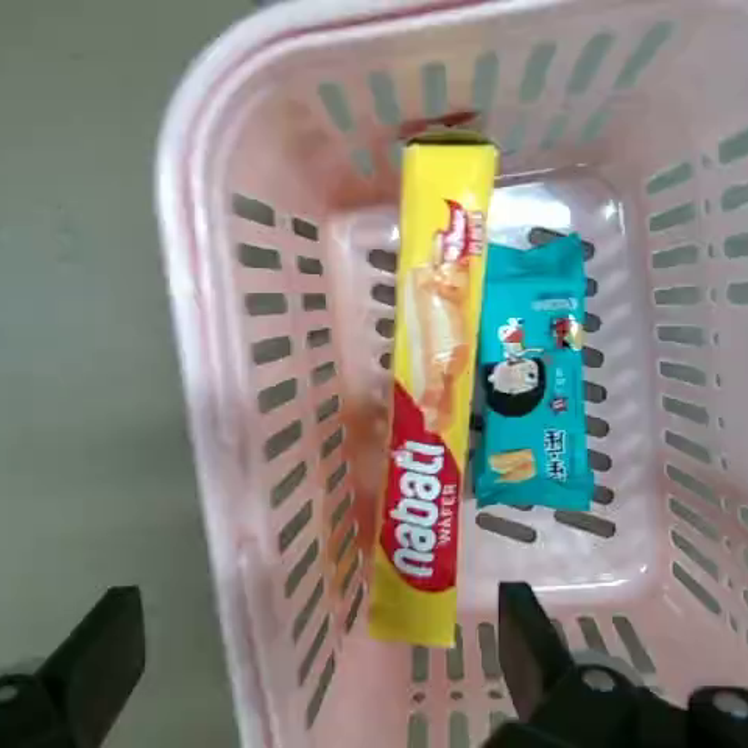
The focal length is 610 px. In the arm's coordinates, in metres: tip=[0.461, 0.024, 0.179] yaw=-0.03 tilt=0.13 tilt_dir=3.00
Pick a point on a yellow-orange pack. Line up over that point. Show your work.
Yellow-orange pack: pixel (432, 452)
Going straight down, the gripper lands at: (386, 445)
Gap right in the picture ≈ 0.025 m
Gap up in the picture ≈ 0.019 m
Picture right, in the arm's axes = (cos(yaw), sin(yaw)) = (cos(-0.03), sin(-0.03)) = (1.000, -0.030)
Picture up, in the arm's axes = (-sin(yaw), cos(yaw)) = (0.030, 1.000)
Move = gap right * picture right + gap up * picture up = 0.025 * (1.000, -0.030) + 0.019 * (0.030, 1.000) = (0.026, 0.018) m
Goal = tip + move = (0.461, 0.024) + (0.026, 0.018) = (0.487, 0.042) m
Length of the move = sqrt(0.026^2 + 0.018^2) = 0.032 m
Already lined up (within 0.02 m)? 0.032 >= 0.02, so no
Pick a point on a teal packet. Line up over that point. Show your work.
Teal packet: pixel (533, 390)
Going straight down, the gripper lands at: (386, 445)
Gap right in the picture ≈ 0.071 m
Gap up in the picture ≈ 0.035 m
Picture right, in the arm's axes = (cos(yaw), sin(yaw)) = (cos(-0.03), sin(-0.03)) = (1.000, -0.030)
Picture up, in the arm's axes = (-sin(yaw), cos(yaw)) = (0.030, 1.000)
Move = gap right * picture right + gap up * picture up = 0.071 * (1.000, -0.030) + 0.035 * (0.030, 1.000) = (0.072, 0.033) m
Goal = tip + move = (0.461, 0.024) + (0.072, 0.033) = (0.533, 0.057) m
Length of the move = sqrt(0.072^2 + 0.033^2) = 0.079 m
Already lined up (within 0.02 m)? 0.079 >= 0.02, so no
